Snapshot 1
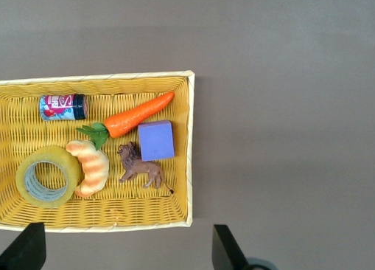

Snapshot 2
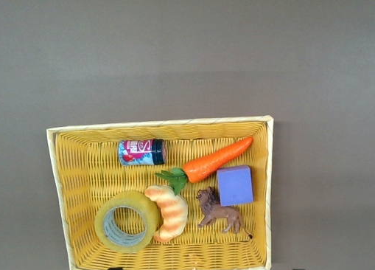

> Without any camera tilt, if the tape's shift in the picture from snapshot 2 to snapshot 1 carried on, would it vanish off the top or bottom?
top
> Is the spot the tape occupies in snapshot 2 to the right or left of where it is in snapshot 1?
right
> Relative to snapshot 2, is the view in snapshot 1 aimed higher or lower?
lower
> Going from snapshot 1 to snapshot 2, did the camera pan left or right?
left
